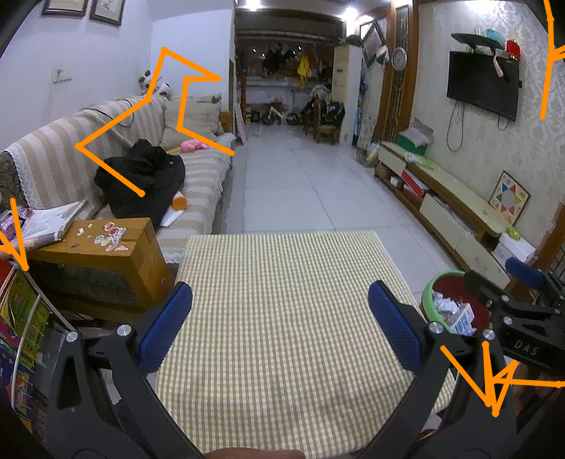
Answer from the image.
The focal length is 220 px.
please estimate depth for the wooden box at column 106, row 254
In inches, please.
11.2 inches.
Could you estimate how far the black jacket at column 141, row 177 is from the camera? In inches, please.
28.8 inches.
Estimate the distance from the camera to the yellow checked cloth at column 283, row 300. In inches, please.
16.6 inches.
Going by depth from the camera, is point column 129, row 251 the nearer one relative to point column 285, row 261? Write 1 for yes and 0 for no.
1
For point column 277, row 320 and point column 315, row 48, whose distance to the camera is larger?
Point column 315, row 48.
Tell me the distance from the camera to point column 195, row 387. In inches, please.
10.0 inches.
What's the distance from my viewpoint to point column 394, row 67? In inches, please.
72.5 inches.
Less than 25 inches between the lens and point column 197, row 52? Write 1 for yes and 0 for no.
0
